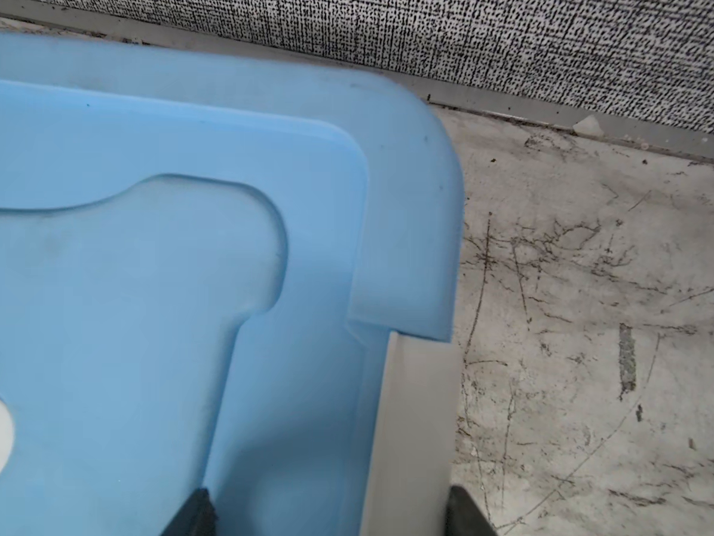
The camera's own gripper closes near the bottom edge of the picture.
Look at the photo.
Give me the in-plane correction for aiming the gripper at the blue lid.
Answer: Left by 46 millimeters / up by 47 millimeters.
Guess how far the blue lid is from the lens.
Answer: 118 millimeters.
